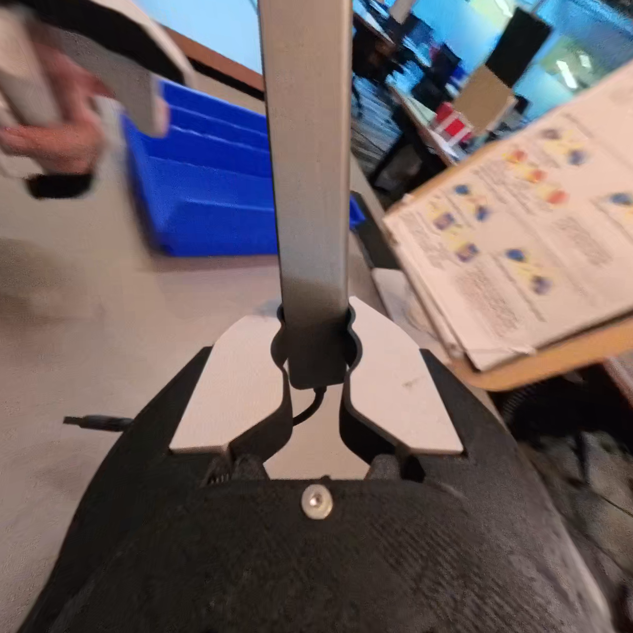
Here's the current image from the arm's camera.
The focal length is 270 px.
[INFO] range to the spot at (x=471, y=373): 0.380 meters
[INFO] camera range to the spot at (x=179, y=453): 0.062 meters
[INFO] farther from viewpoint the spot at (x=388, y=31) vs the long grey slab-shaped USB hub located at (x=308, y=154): the spot at (x=388, y=31)
